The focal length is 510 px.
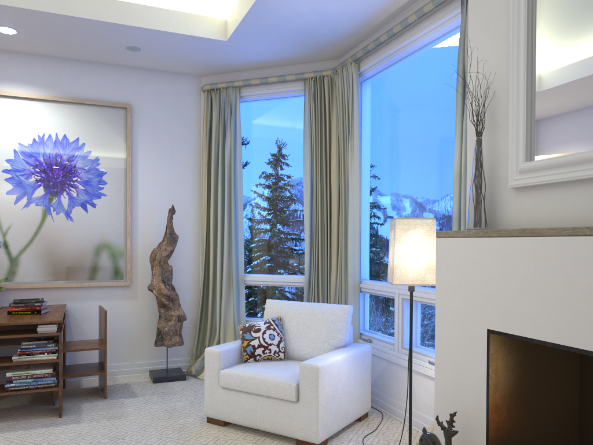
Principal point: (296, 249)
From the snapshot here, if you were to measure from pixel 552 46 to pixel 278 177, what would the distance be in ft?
8.92

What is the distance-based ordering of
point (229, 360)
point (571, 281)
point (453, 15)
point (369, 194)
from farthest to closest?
point (369, 194) > point (229, 360) > point (453, 15) > point (571, 281)

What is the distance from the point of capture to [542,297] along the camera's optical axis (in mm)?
1604

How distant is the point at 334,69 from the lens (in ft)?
12.5

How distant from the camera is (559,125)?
1.65 meters

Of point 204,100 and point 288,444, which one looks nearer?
point 288,444

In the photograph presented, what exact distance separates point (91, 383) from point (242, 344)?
1.53 meters

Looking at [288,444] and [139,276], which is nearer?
[288,444]

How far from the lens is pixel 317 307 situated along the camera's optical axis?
3206 millimetres

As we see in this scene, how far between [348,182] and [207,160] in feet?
4.27

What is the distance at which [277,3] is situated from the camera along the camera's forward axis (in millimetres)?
3039

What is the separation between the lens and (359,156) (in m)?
3.62

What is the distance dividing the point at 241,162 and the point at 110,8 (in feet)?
4.76

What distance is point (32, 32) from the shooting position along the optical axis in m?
3.47

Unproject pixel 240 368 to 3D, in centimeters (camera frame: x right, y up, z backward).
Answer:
(-33, -69, -297)

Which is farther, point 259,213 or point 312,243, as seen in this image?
point 259,213

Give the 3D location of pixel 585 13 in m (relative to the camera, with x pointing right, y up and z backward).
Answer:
(0.88, 0.72, -1.57)

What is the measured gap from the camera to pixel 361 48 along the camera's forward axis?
3.62 meters

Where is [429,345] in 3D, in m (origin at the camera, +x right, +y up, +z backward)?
(0.76, -0.54, -2.93)

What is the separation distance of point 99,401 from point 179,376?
0.67 meters

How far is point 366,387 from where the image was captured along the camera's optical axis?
3.14 metres

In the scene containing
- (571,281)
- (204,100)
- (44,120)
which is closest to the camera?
(571,281)

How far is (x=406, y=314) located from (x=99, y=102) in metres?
2.86
